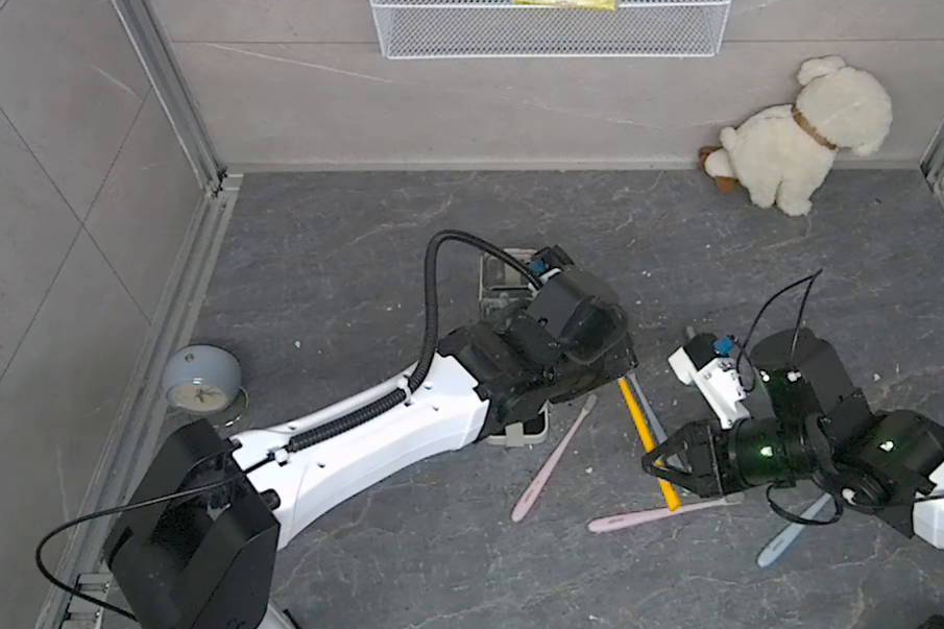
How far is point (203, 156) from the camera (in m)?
1.222
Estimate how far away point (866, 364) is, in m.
1.010
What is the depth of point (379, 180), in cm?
122.1
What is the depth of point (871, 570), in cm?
84.4
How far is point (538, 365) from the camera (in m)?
0.630
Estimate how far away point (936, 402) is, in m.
0.978
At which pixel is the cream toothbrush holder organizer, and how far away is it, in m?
(512, 284), 1.080 m
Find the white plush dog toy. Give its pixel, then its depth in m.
(780, 155), 1.115 m
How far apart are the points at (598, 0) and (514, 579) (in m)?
0.657
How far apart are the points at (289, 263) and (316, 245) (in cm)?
4.9
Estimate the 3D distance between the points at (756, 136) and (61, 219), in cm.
93.9
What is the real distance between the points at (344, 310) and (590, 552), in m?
0.468
